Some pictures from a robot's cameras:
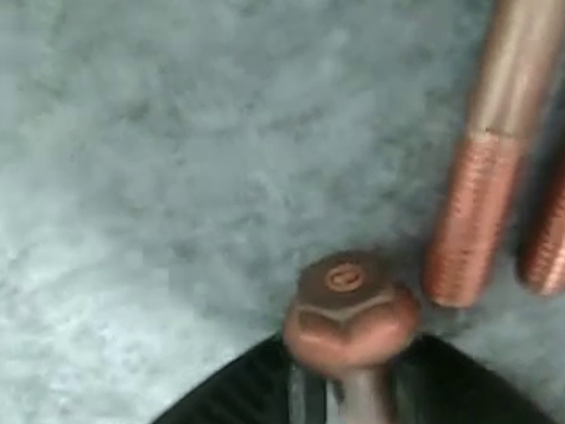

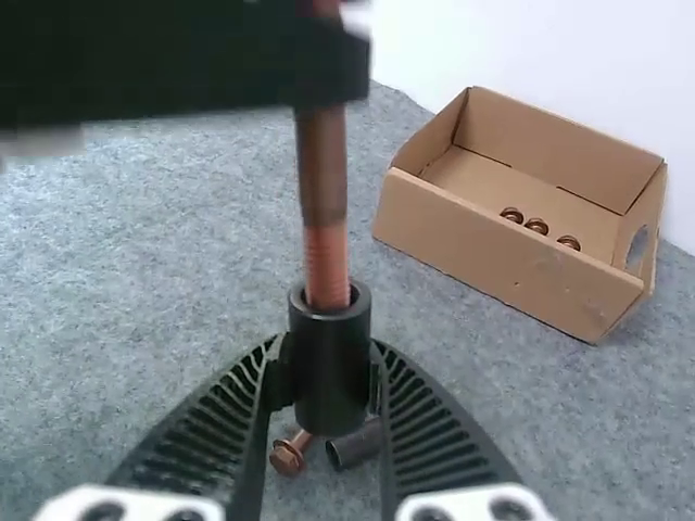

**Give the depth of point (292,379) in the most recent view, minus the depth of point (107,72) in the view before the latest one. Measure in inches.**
0.8 inches.

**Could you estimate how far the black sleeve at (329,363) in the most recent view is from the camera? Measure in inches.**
About 4.5 inches.

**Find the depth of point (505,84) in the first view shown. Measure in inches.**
About 3.5 inches.

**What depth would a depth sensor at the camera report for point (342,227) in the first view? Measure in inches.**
About 4.3 inches.

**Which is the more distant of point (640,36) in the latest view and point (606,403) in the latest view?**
Point (640,36) in the latest view.

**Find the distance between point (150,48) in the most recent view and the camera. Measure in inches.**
About 2.8 inches.

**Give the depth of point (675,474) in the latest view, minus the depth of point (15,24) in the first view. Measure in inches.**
7.9 inches.

